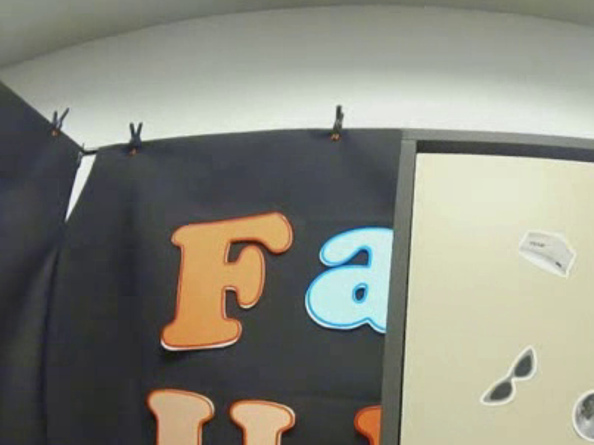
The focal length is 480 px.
What is the distance between the camera and the cabinet door at column 579, row 441, in millimetres? Format: JSON

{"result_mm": 260}

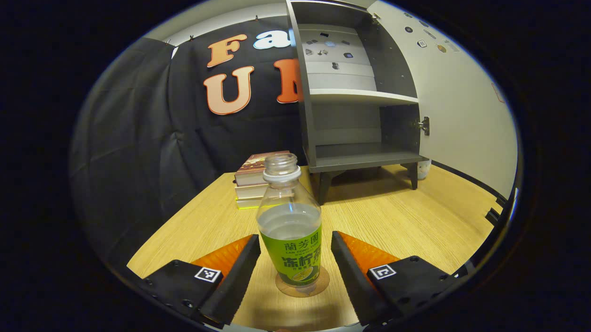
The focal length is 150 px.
What is the distance between the camera and the grey cabinet at column 360, row 160, in millimetres? Format: JSON

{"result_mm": 366}

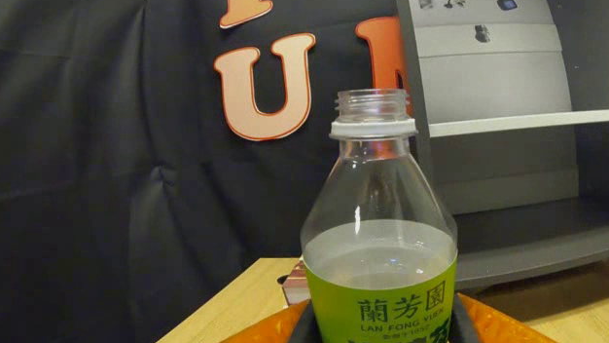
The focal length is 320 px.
What is the distance between the camera and the grey cabinet at column 539, row 98, in millimetres? Format: JSON

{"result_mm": 479}

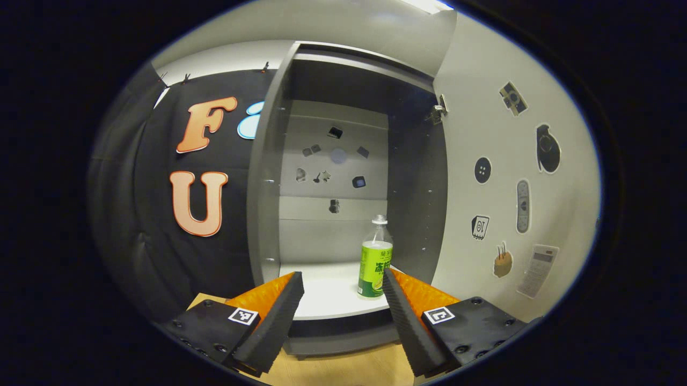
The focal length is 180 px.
What is the distance between the camera and the white shelf at column 333, row 295, in millimetres? Format: JSON

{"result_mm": 321}

